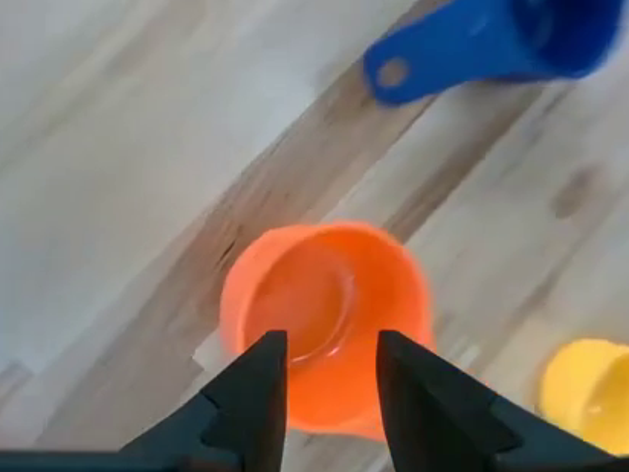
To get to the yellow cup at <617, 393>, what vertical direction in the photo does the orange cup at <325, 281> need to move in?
down

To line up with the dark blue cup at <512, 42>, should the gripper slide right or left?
right

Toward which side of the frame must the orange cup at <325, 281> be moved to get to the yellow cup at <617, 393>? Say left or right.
right

